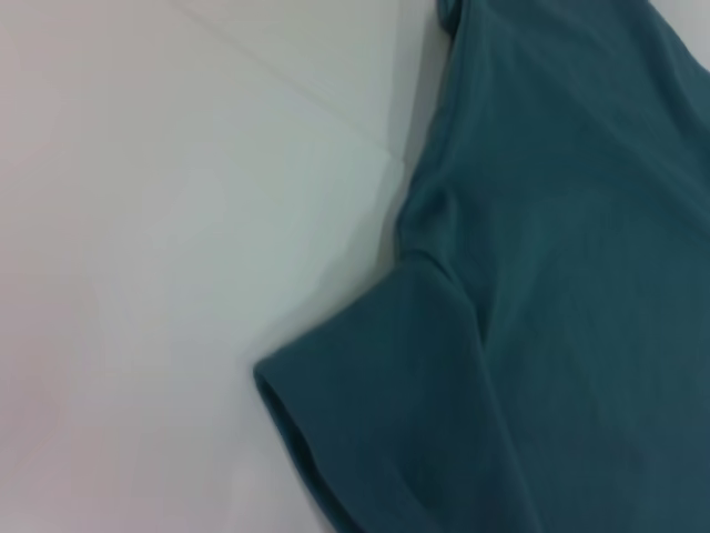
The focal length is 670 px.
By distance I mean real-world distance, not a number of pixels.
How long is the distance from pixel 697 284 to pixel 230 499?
32.4cm

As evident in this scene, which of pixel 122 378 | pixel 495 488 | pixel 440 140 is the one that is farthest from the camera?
pixel 440 140

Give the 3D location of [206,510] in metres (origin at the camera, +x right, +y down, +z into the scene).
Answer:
(-0.037, 0.064, 0.181)

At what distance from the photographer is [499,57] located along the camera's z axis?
0.35m

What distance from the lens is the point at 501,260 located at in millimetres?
292

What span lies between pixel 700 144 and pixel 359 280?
14.47 inches

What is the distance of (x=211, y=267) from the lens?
0.704 feet

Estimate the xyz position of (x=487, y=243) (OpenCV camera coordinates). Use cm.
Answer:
(6.0, -1.1, 29.0)

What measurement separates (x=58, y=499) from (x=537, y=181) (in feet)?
0.86

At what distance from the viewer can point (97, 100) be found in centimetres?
21.7

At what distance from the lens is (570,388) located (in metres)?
0.29

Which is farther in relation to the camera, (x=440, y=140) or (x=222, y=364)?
(x=440, y=140)

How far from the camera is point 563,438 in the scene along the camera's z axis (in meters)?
0.27

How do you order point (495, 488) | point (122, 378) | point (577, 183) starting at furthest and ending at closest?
point (577, 183), point (495, 488), point (122, 378)

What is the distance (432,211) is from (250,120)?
81 millimetres

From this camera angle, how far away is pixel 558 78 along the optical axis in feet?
1.29

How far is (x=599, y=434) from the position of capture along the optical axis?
0.29m

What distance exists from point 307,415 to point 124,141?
0.10m

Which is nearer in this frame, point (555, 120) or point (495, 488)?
point (495, 488)

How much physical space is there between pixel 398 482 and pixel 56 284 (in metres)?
0.12

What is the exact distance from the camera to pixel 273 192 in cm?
24.4

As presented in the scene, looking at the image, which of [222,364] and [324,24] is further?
[324,24]

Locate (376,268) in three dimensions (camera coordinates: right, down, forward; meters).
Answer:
(0.011, -0.001, 0.257)
